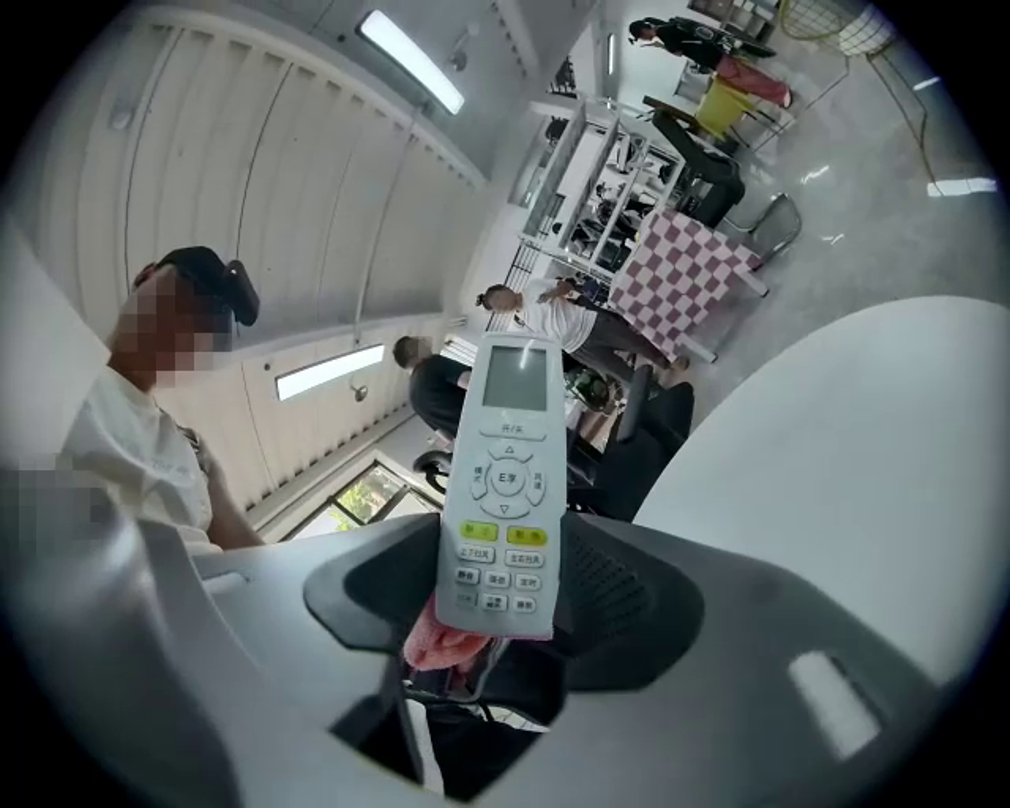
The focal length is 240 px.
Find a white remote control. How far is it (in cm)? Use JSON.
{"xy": [504, 482], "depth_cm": 9.3}
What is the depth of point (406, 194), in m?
1.847
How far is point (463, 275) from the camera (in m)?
3.492
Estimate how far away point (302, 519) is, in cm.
225.5
